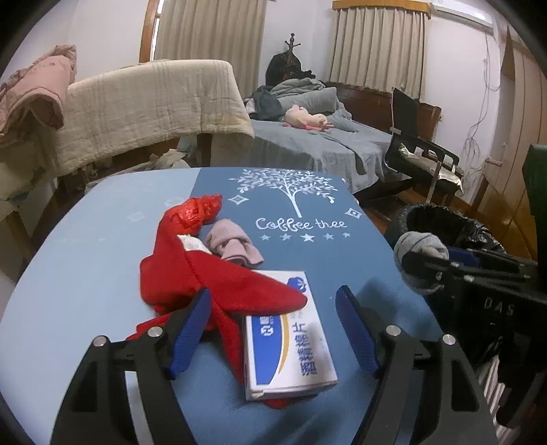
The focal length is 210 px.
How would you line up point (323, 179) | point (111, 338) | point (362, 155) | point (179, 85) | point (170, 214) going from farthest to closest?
point (362, 155) > point (179, 85) > point (323, 179) > point (170, 214) > point (111, 338)

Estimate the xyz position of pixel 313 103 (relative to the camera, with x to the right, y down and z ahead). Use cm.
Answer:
(32.2, -104.3, 142.8)

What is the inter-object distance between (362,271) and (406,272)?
0.291 feet

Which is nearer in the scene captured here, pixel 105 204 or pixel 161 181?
pixel 105 204

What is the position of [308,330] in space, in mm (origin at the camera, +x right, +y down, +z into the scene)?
(24, 67, 133)

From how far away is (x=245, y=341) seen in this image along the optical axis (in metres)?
0.123

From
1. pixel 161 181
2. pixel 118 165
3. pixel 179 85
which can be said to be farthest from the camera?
pixel 118 165

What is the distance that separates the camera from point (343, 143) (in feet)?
3.323

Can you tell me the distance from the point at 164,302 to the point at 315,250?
17.9 centimetres

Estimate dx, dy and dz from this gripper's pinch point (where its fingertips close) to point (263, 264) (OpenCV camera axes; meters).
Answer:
(-0.011, -0.002, 0.095)

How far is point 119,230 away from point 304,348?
0.914ft

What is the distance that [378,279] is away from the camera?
0.718ft

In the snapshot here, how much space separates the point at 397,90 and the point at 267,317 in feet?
5.033

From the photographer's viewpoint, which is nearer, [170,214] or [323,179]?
[170,214]

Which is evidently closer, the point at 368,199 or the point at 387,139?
the point at 368,199

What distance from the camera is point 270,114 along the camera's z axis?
1.475m

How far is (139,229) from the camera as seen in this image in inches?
9.74

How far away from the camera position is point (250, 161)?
3.870 ft

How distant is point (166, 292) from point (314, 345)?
4.38 inches

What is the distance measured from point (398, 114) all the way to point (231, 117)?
3.719 feet

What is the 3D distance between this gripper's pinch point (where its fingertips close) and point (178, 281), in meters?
0.067

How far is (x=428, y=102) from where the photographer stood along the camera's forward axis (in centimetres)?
156.7

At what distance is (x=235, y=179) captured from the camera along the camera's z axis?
388mm

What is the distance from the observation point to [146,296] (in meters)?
0.145

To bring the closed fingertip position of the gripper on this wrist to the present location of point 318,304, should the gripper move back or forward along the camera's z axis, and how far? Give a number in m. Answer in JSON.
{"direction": "forward", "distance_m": 0.059}

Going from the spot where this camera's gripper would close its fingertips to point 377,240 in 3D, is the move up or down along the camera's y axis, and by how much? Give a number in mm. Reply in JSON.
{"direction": "up", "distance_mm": 25}

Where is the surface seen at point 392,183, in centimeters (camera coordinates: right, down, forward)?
(99.3, -41.0, 150.7)
